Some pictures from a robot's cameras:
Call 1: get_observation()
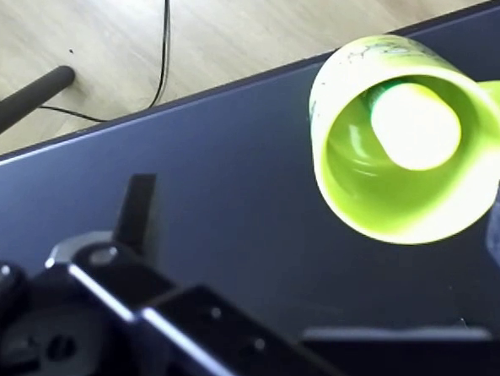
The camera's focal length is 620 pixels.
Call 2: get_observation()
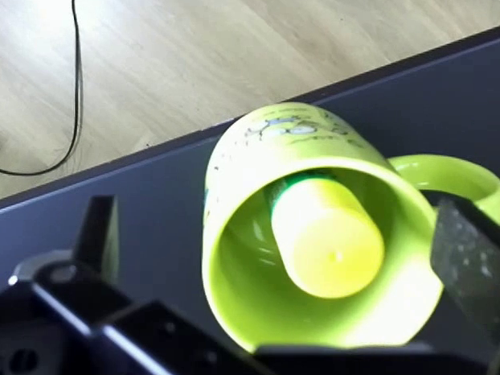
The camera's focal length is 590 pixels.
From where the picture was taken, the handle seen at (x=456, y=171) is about 25 centimetres away.
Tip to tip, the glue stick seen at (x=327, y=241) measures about 4 centimetres.
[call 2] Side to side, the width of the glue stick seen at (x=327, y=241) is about 3 centimetres.
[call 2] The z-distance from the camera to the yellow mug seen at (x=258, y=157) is 22 centimetres.
